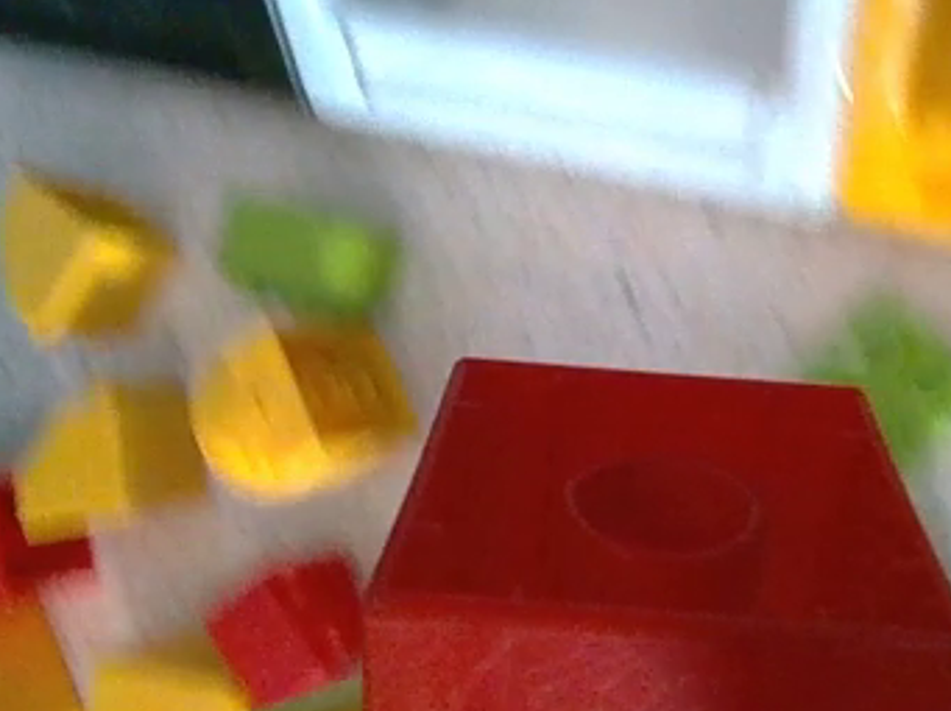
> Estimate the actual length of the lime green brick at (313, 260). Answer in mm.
My estimate is 41 mm.
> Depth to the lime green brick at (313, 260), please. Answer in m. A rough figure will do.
Roughly 0.25 m from the viewpoint.
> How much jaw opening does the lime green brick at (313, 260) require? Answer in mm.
Around 23 mm, I'd say.
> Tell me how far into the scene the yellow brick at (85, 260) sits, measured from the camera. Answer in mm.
Roughly 265 mm from the viewpoint.
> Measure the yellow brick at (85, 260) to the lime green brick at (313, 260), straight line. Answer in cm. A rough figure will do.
They're about 6 cm apart.
